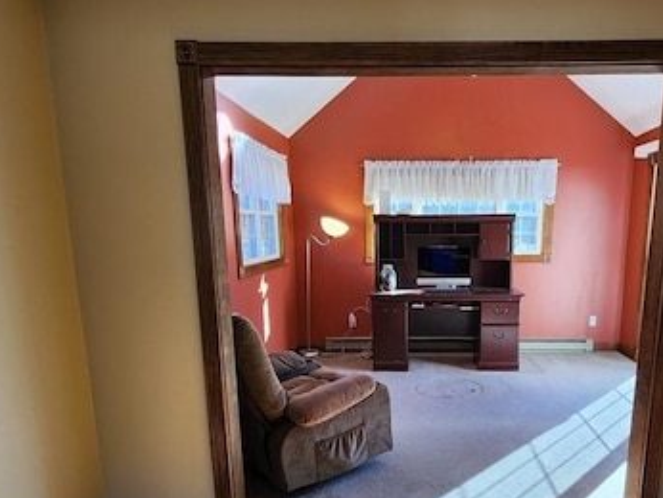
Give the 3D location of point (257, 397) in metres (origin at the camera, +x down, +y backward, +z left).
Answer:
(0.78, -2.58, 0.36)

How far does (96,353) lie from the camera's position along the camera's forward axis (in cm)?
223

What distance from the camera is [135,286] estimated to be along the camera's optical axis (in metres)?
2.19

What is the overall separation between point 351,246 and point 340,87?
5.48 ft

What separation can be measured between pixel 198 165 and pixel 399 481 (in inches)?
74.3

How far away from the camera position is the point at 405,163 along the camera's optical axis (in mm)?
5764

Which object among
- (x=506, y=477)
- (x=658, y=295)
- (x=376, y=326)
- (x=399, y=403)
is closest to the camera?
(x=658, y=295)

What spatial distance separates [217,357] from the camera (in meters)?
2.15

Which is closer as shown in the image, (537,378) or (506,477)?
(506,477)

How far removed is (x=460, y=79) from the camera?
222 inches

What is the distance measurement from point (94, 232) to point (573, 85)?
5.10 metres

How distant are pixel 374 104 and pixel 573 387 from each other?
144 inches

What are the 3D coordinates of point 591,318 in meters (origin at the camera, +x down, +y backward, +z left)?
(0.83, -5.51, -3.05)

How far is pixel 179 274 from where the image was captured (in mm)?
2167

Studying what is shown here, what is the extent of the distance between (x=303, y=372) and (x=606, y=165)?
4.32 metres

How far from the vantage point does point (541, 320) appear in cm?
561

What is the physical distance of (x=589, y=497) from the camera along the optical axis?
231cm

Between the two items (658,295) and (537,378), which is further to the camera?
(537,378)

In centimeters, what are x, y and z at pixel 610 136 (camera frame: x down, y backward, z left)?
(-121, -551, -312)

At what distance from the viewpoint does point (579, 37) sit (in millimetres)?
1904

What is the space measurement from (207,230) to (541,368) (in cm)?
395

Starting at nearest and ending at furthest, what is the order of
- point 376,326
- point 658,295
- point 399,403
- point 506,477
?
1. point 658,295
2. point 506,477
3. point 399,403
4. point 376,326

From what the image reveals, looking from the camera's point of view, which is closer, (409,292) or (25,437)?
(25,437)
